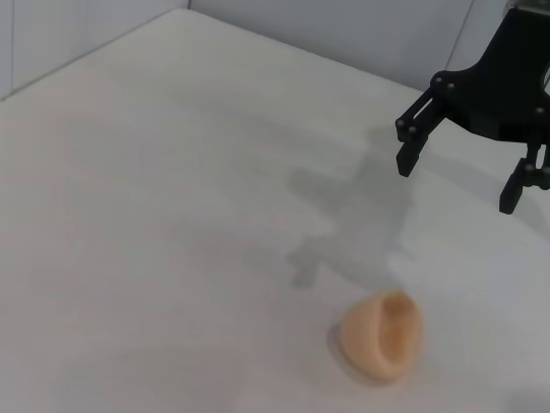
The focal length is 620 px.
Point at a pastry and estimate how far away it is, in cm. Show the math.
Position in the image: (380, 335)
Opposite edges: (345, 314), (418, 350)
Apparent size = √((418 - 345)² + (350 - 314)²) = 81 px
Real size ≈ 5.7 cm
Depth = focal length × real size / apparent size = 620 × 5.7 / 81 = 43.6 cm
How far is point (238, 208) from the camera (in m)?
0.54
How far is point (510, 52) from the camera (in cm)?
43.8
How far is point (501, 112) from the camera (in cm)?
41.9
